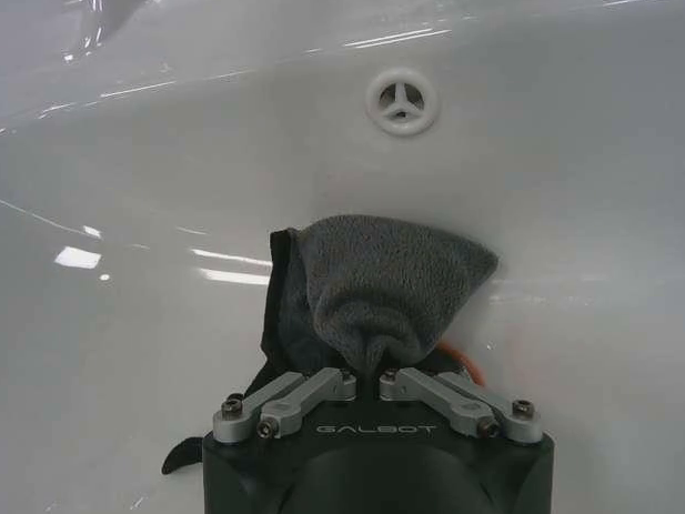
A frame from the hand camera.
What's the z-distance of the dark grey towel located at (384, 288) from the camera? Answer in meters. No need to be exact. 0.17 meters.
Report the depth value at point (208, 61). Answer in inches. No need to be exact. 8 inches.
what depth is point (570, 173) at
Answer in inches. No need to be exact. 7 inches.
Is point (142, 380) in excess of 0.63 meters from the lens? No.
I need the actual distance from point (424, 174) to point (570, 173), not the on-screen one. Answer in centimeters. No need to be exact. 6 centimeters.
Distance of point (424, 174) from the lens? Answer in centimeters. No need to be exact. 18 centimeters.
